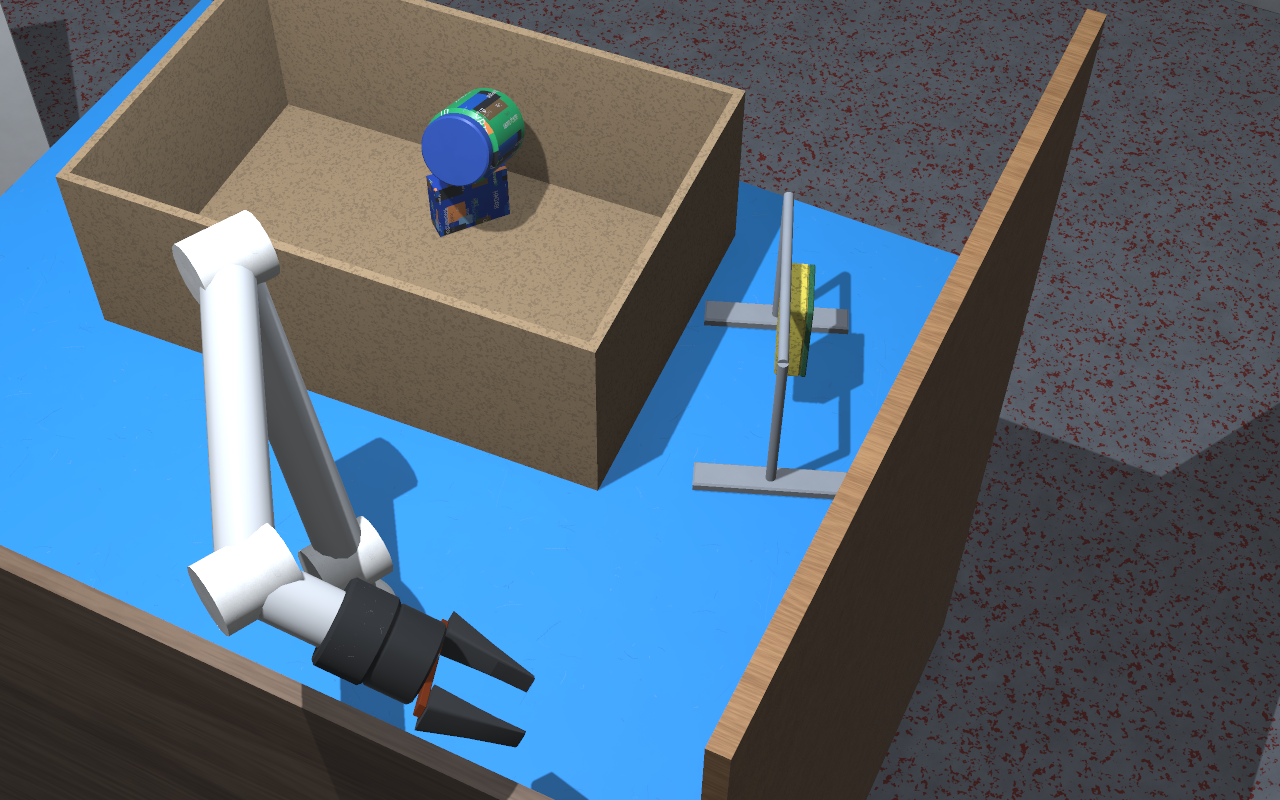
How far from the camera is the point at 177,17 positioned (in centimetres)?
347.8

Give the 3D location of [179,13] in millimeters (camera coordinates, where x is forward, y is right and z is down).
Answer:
(3486, -909, -763)

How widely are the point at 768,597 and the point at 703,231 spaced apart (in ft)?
1.359

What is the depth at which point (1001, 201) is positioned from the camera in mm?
1567

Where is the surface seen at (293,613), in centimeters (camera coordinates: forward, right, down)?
(130.6, -25.6, 15.8)

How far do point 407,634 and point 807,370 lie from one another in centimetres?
74.0

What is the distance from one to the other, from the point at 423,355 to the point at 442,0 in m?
1.910

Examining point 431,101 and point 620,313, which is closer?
point 620,313

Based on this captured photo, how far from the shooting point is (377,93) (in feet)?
6.917

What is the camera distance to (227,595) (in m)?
1.285

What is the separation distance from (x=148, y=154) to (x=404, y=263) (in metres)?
0.304

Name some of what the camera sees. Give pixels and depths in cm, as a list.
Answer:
- box (467, 202): 202.5 cm

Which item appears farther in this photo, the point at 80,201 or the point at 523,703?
the point at 80,201

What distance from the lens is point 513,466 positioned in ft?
6.049

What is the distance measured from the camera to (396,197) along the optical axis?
2088 mm

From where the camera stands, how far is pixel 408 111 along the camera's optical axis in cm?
211.0

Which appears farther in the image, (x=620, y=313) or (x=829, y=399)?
(x=829, y=399)

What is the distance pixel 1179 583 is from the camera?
2.662 metres
